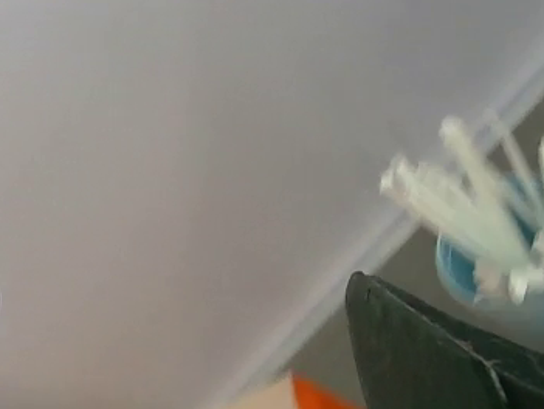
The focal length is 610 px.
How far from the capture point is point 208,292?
72.6 centimetres

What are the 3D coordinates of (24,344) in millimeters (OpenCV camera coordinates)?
(-278, 158, 652)

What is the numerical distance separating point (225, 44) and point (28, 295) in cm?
33.3

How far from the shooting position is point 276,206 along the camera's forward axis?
27.78 inches

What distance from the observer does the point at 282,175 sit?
686mm

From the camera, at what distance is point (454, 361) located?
0.318 feet

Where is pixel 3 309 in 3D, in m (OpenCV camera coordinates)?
(-0.287, 0.112, 0.619)

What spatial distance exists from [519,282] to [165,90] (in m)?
0.344

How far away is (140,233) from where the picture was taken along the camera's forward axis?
2.114ft

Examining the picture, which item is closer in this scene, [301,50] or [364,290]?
[364,290]

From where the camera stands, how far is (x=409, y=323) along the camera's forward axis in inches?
4.52

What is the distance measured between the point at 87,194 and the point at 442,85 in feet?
1.357

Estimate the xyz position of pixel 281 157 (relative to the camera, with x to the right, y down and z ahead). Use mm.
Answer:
(8, -51, 673)

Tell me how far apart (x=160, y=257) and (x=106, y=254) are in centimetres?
6.3

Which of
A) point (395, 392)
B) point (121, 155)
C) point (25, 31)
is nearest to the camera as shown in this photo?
point (395, 392)

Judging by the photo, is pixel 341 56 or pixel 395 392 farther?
pixel 341 56

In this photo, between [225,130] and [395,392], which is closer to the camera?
[395,392]

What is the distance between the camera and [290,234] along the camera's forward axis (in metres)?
0.734

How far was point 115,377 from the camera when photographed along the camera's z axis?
2.402 feet

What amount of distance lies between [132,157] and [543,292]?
0.374 meters

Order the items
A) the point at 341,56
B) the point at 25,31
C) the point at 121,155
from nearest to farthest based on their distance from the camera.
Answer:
1. the point at 25,31
2. the point at 121,155
3. the point at 341,56

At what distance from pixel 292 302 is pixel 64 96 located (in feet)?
1.279

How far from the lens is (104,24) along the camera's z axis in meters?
0.523
